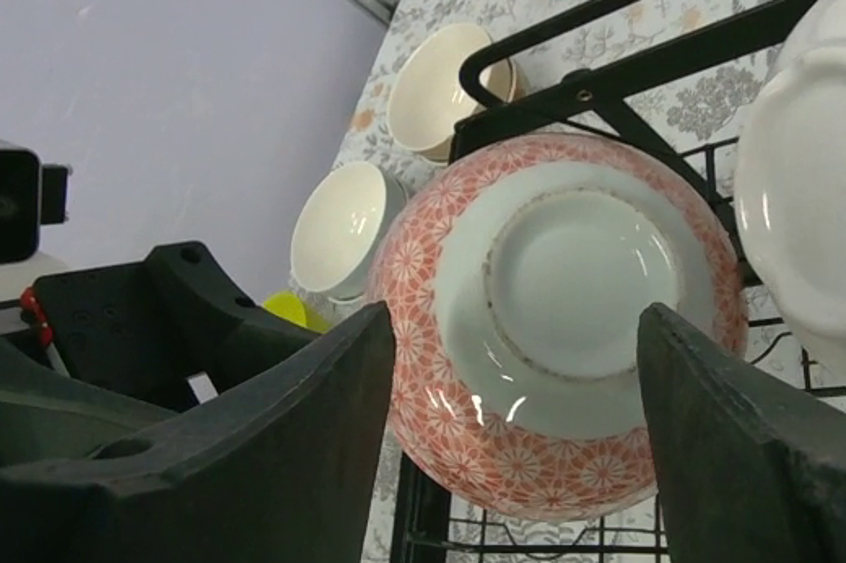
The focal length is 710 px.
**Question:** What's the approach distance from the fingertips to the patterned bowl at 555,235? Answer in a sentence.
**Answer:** The forward distance from the fingertips along the approach axis to the patterned bowl at 555,235 is 24 millimeters.

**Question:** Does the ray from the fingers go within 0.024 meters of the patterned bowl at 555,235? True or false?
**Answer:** true

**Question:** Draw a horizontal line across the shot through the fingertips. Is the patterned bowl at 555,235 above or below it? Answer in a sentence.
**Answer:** In the shot, the patterned bowl at 555,235 is above the fingertips.

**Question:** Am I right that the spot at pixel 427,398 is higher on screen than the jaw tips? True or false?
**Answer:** False.

